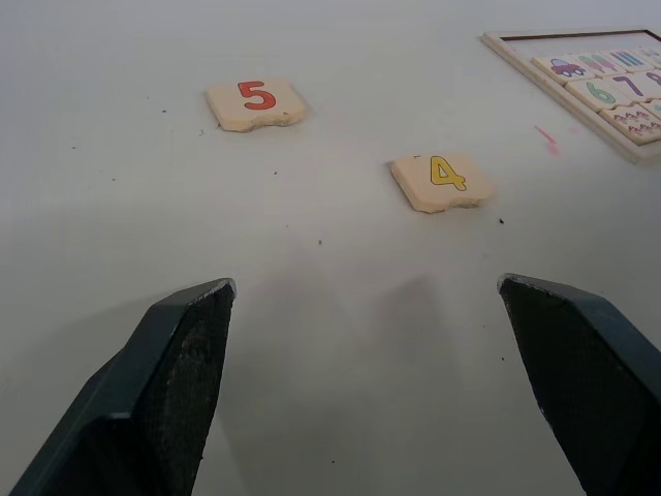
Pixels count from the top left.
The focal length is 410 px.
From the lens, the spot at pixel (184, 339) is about 7 cm away.
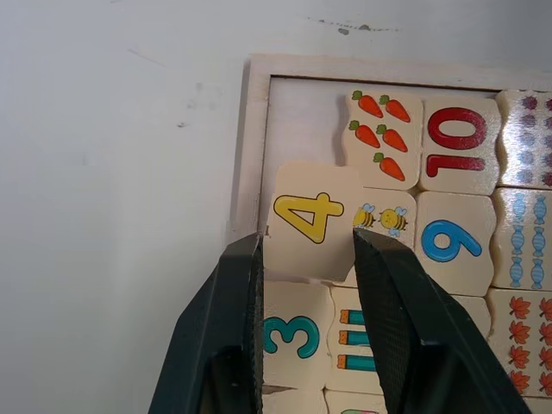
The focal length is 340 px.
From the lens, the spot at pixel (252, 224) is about 13 cm away.
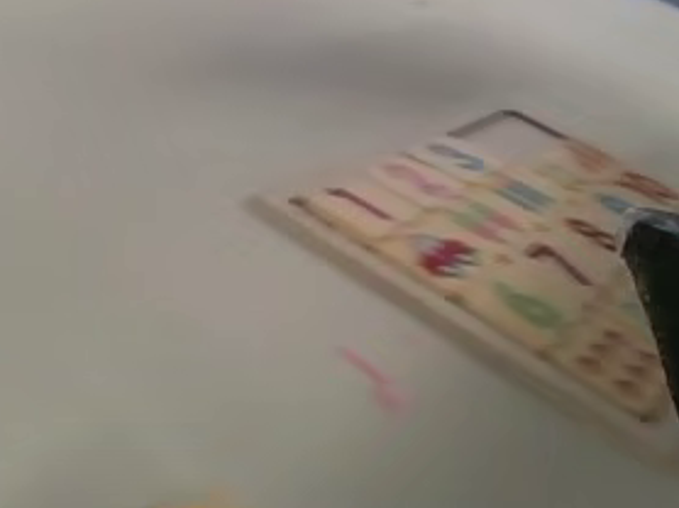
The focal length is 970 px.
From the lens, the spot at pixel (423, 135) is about 37 cm away.
